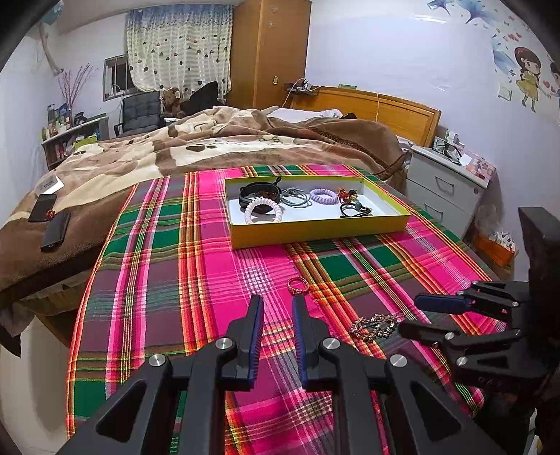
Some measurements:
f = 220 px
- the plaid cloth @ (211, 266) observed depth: 233 millimeters
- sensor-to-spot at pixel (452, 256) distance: 288 millimeters
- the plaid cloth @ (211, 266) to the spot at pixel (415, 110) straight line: 1494 millimeters
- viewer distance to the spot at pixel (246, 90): 1922 millimeters
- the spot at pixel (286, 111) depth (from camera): 1712 millimeters
